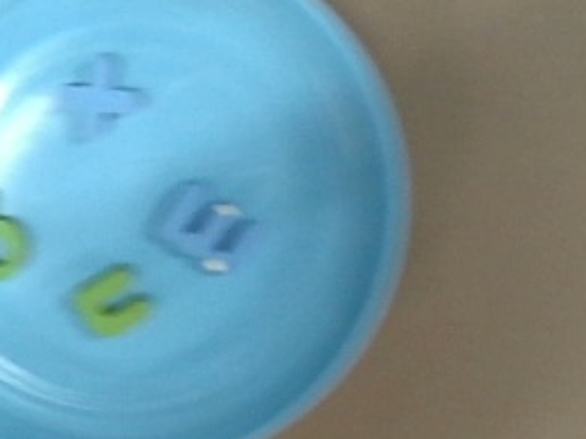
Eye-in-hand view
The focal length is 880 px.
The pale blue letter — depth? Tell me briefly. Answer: About 0.337 meters from the camera.
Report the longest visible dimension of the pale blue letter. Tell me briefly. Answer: Roughly 0.039 meters.
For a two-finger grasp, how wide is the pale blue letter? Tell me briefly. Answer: Roughly 0.025 meters.
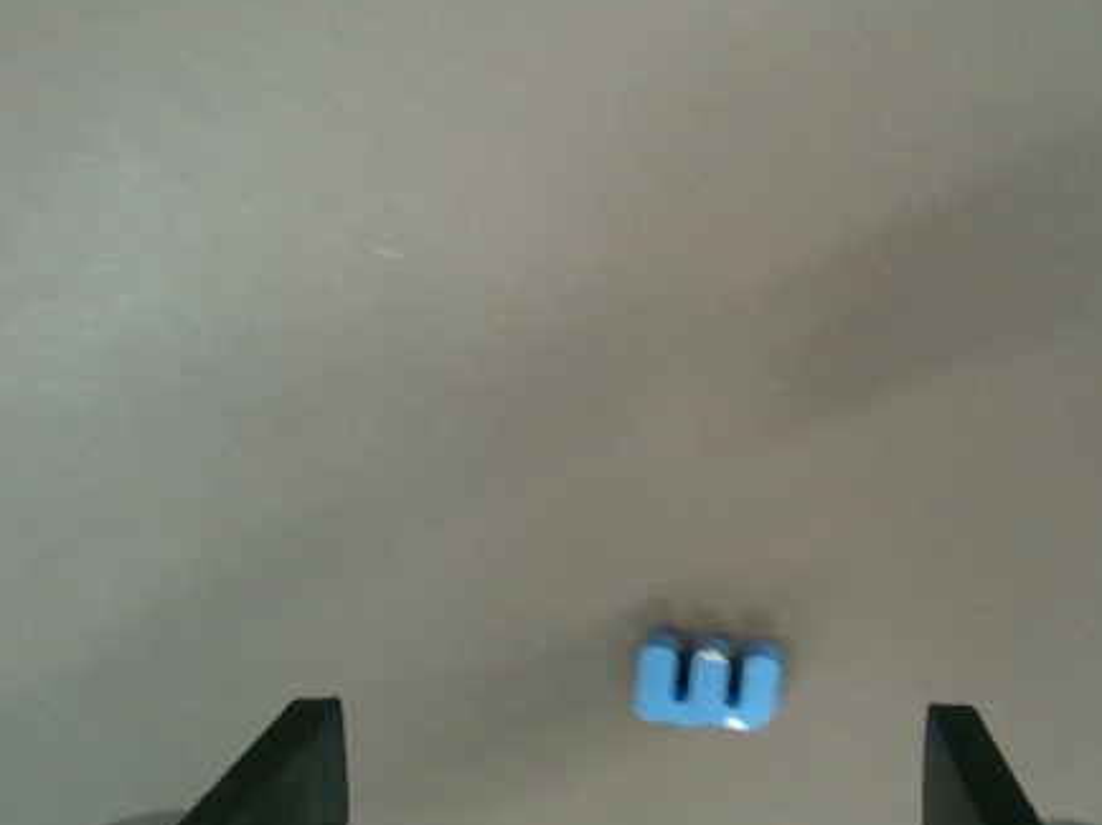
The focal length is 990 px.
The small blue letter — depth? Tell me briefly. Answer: About 0.259 meters from the camera.
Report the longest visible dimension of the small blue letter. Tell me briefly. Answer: Roughly 0.039 meters.
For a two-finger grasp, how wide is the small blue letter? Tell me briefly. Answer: Roughly 0.025 meters.
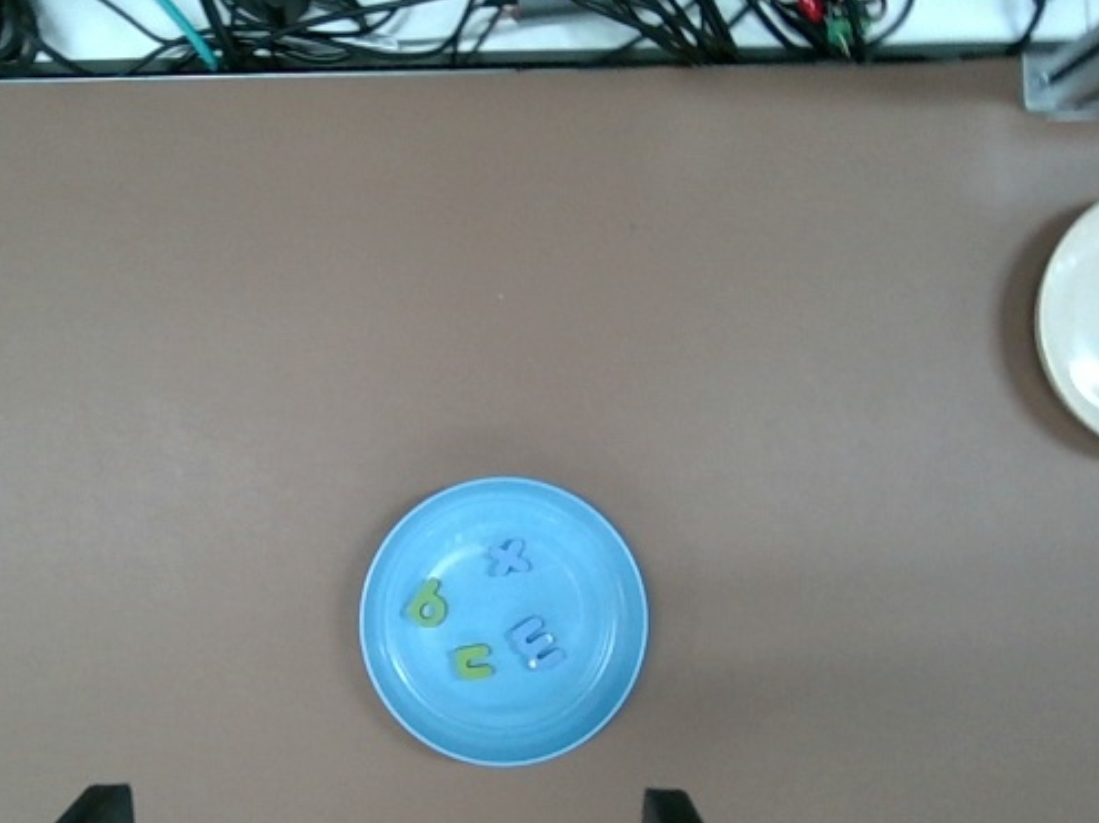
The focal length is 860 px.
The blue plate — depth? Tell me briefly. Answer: About 0.615 meters from the camera.
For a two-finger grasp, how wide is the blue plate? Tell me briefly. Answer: Roughly 0.199 meters.
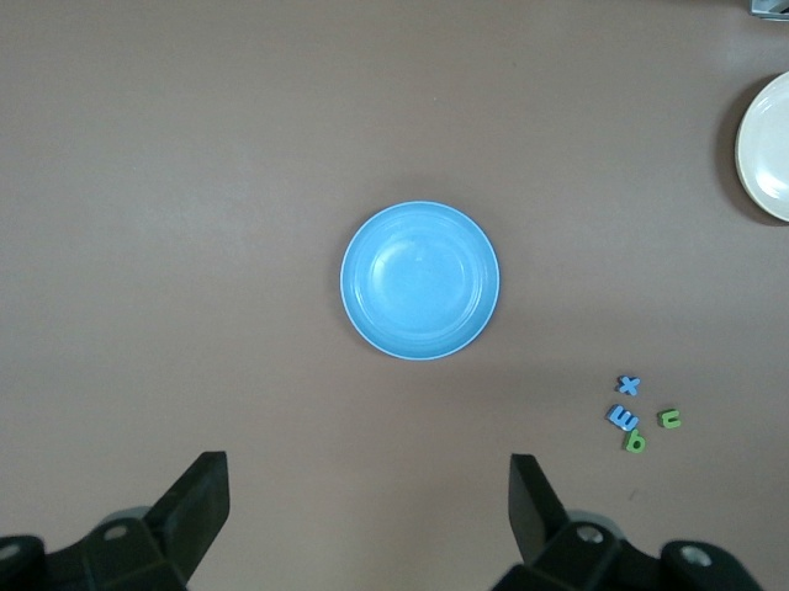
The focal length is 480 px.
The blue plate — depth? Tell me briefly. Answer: About 0.619 meters from the camera.
